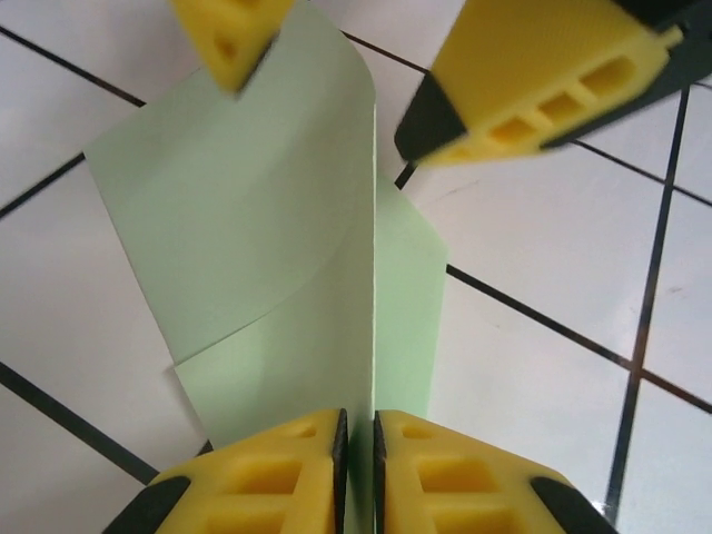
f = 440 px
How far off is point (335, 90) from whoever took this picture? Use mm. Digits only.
197
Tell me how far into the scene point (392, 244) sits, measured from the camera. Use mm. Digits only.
156
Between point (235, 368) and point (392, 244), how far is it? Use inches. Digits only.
2.7
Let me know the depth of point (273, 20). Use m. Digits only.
0.075
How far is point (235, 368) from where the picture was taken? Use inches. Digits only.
4.9
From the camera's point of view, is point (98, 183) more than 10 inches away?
no
